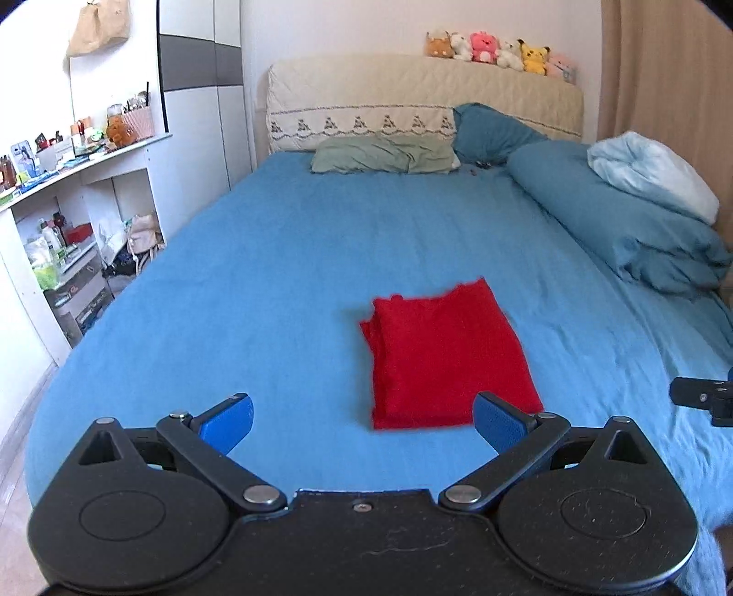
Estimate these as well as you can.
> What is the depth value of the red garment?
The estimated depth of the red garment from the camera is 49 cm.
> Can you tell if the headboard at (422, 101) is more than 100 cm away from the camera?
Yes.
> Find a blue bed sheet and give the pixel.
(275, 284)
